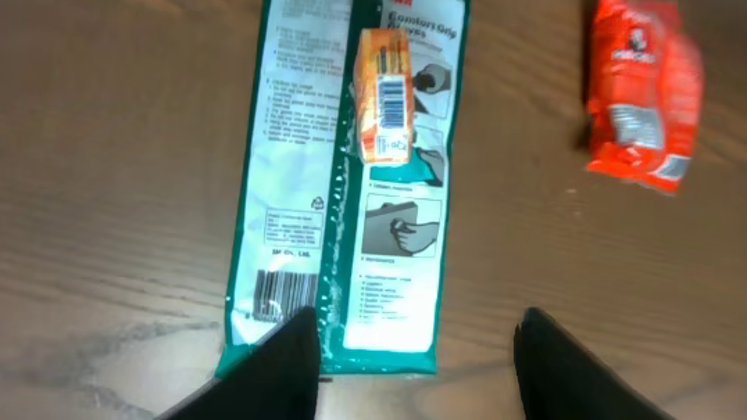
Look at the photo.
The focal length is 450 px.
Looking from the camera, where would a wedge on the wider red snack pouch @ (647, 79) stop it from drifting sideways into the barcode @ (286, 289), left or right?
Left
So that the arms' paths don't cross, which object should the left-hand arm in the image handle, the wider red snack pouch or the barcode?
The barcode
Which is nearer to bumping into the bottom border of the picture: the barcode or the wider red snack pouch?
The barcode
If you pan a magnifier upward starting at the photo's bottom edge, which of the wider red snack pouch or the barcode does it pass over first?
The barcode
